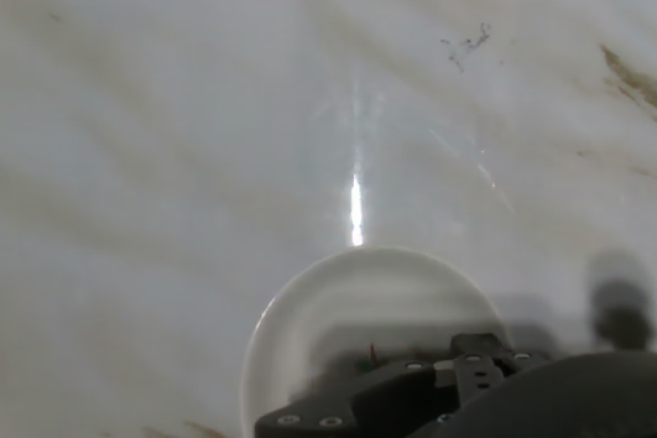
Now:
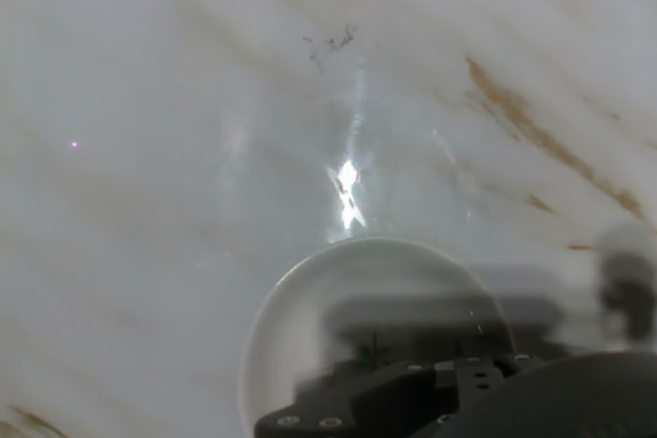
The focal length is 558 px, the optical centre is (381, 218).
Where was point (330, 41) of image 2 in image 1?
[467, 41]
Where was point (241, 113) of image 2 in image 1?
[387, 116]
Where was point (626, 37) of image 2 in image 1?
out of view
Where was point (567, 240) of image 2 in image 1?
out of view
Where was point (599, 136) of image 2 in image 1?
out of view
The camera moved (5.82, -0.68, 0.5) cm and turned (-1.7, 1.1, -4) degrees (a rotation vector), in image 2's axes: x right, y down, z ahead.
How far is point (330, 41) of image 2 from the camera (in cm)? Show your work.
Same point in image 1: (467, 41)
Lens distortion: small
Corrected for the turn = (467, 41) rotated by (1.7, -1.1, 4) degrees = (470, 29)
Shift in x = 470 - 330 = 140 px
Pixels from centre = 470 - 381 = 89 px
Depth = (focal length * move right - pixels from centre * move ahead) / shift = (558 * 5.82 - 89 * 0.5) / 140 = (3247.56 - 44.5) / 140 = 3203.06 / 140 = 22.9 cm
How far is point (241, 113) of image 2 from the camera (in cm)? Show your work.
Same point in image 1: (387, 116)
Lens distortion: small
Corrected for the turn = (387, 116) rotated by (1.7, -1.1, 4) degrees = (384, 99)
Shift in x = 384 - 241 = 143 px
Pixels from centre = 384 - 381 = 3 px
Depth = (focal length * move right - pixels from centre * move ahead) / shift = (558 * 5.82 - 3 * 0.5) / 143 = (3247.56 - 1.5) / 143 = 3246.06 / 143 = 22.7 cm
